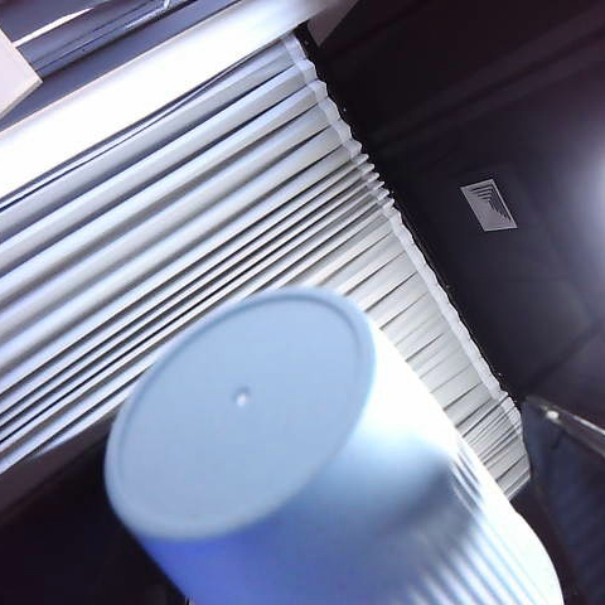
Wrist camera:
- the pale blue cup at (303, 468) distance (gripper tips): 4.5 cm
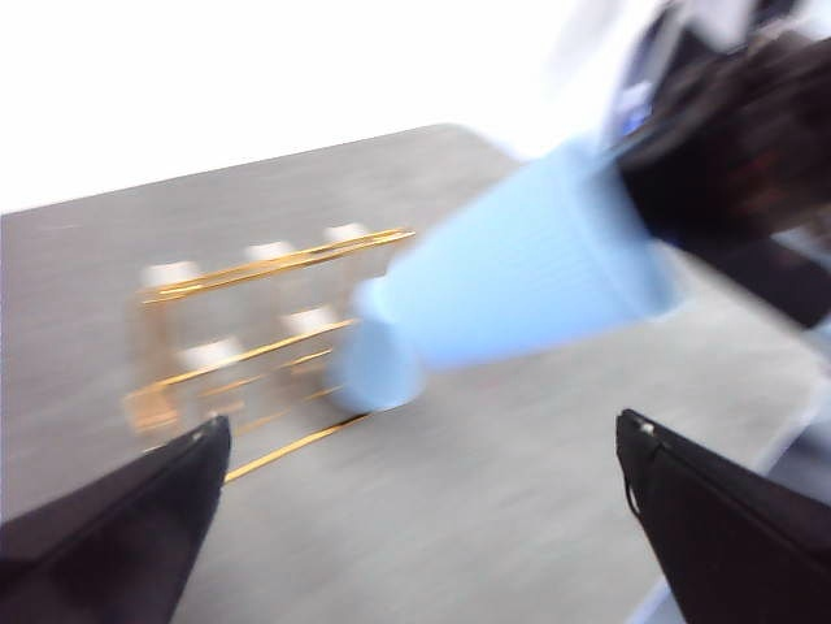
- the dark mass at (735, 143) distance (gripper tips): 19.5 cm
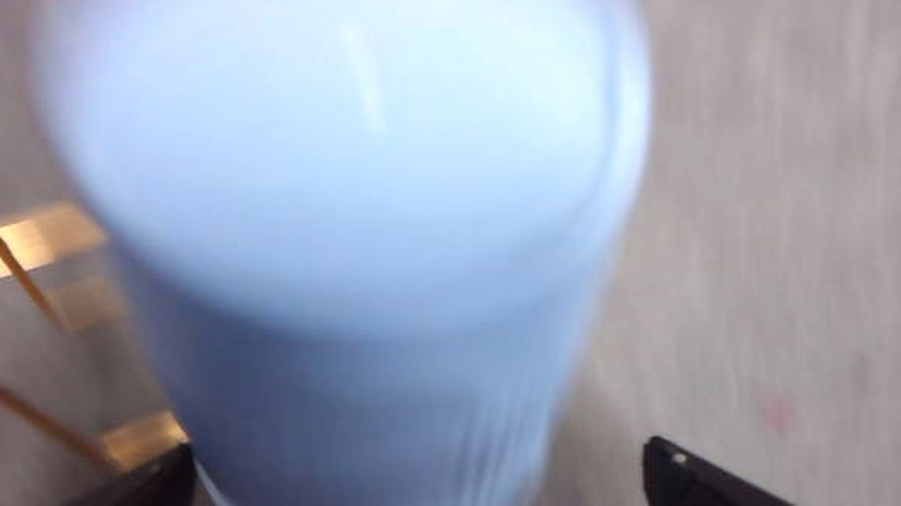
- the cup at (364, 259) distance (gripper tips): 9.8 cm
